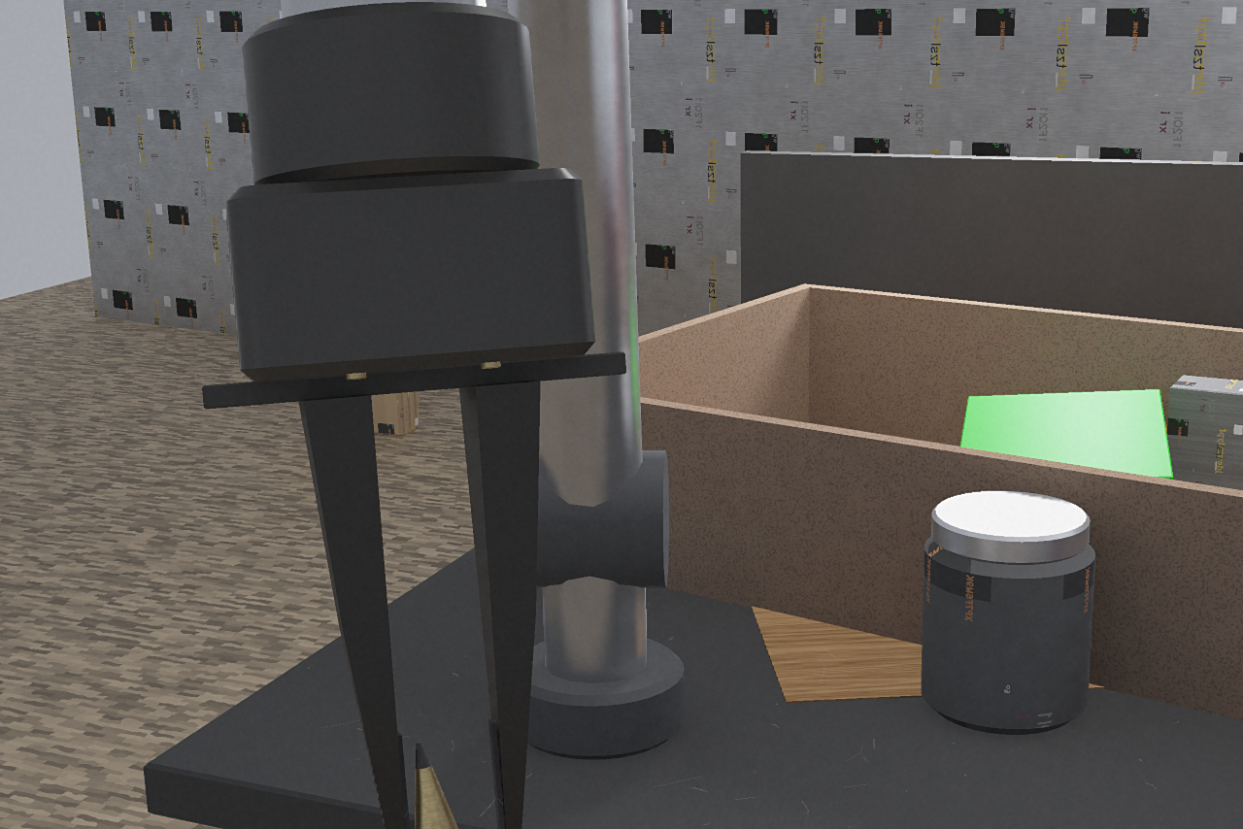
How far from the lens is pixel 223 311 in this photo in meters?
5.605

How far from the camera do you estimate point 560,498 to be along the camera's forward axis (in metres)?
0.851

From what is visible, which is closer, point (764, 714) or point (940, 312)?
point (764, 714)

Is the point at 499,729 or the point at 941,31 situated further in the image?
the point at 941,31

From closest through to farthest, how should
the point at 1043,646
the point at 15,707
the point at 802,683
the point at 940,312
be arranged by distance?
the point at 1043,646, the point at 802,683, the point at 940,312, the point at 15,707

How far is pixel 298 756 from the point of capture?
0.881 metres

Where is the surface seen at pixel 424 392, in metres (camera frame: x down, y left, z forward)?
(-0.061, 0.545, 4.796)

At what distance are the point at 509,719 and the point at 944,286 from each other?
121.7cm

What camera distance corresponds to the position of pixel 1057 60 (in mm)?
3935

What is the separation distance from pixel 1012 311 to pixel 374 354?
3.243 feet

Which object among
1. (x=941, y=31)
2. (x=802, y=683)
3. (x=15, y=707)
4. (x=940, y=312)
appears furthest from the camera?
(x=941, y=31)

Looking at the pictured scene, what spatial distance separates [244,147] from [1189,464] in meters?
4.558

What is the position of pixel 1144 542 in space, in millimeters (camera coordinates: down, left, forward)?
(67, -274, 908)

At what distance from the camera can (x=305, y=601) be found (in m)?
3.244

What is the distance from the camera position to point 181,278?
18.636 feet

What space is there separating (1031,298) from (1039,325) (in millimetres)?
257

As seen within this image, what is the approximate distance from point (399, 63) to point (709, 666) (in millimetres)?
617

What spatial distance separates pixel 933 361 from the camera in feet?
4.570

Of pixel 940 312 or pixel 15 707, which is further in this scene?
pixel 15 707

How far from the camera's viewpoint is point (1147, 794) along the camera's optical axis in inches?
32.36

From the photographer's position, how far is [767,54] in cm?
433.0

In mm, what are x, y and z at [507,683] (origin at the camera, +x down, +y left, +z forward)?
(71, 30, 455)

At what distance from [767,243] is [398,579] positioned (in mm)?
1840
